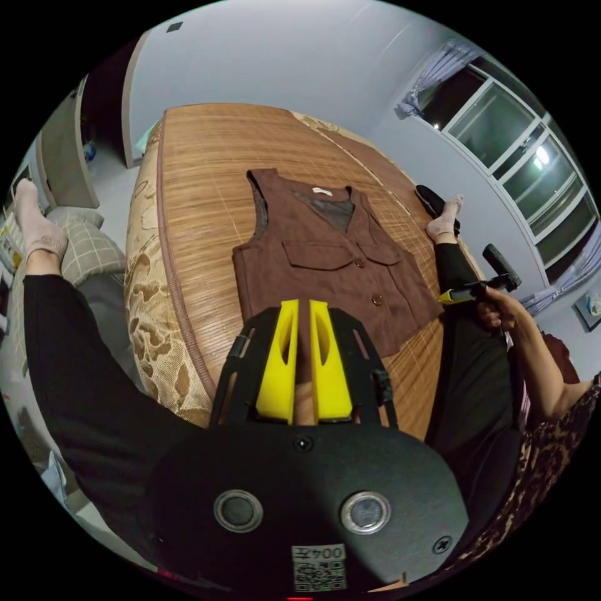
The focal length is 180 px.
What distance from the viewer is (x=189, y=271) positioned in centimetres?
20.4

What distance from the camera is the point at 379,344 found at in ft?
0.885

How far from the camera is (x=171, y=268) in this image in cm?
19.5

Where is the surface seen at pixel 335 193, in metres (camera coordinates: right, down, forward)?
(0.092, -0.315, 0.426)

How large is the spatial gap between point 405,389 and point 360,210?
17.33 inches

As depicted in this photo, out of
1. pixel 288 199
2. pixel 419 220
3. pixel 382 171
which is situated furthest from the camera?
pixel 382 171

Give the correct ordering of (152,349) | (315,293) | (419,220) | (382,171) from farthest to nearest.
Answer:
1. (382,171)
2. (419,220)
3. (315,293)
4. (152,349)

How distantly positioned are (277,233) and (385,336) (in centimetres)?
25.5

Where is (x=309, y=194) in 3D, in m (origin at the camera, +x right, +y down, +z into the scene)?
(0.016, -0.271, 0.375)

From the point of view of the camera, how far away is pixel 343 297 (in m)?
0.279

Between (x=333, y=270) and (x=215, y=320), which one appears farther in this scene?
(x=333, y=270)

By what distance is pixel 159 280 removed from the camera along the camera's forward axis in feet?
0.612

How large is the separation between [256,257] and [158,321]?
161mm

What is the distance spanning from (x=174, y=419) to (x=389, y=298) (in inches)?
15.51

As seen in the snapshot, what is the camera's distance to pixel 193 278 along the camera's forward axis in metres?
0.203

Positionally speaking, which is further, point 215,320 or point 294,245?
point 294,245

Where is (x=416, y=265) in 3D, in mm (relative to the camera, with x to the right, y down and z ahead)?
(315, -114, 424)

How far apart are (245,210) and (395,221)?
0.486 m

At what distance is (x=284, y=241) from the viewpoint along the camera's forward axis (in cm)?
27.9

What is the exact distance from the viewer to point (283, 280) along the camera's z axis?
250mm

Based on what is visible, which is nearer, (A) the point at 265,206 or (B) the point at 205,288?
(B) the point at 205,288

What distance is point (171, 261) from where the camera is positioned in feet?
0.649

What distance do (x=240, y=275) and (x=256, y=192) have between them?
0.206m
